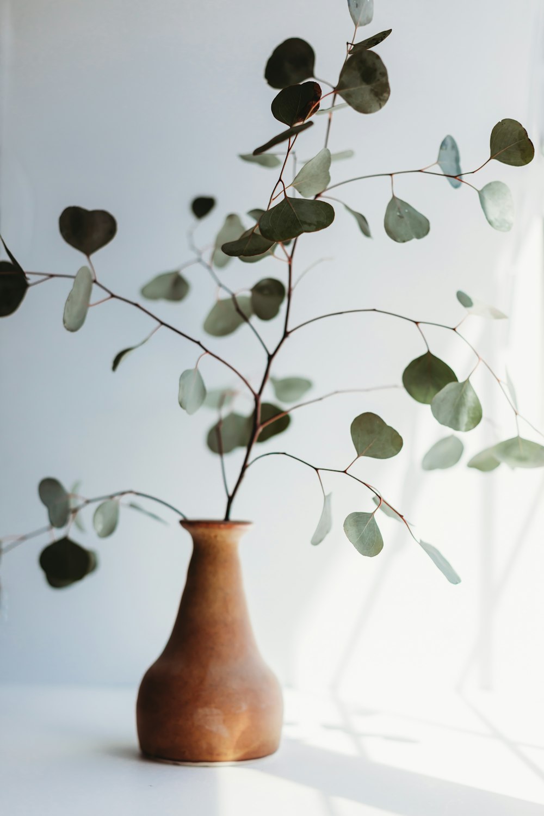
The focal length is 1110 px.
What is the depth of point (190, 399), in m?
0.836
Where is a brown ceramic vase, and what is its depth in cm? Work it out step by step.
Location: (211, 665)
Opposite edges: (206, 761), (218, 521)
Size in pixels = √((218 − 206)² + (761 − 521)²) = 240 px
Real size ≈ 18.5 cm
Distance = focal length × real size / size in pixels = 1110 × 18.5 / 240 = 85.6 cm
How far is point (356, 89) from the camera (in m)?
0.791
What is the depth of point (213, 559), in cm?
88.1
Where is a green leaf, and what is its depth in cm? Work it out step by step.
Location: (295, 218)
Opposite edges: (259, 226), (333, 210)
Size in pixels = √((333 − 259)² + (226 − 210)²) = 76 px
Real size ≈ 5.2 cm
Distance = focal length × real size / size in pixels = 1110 × 5.2 / 76 = 75.9 cm
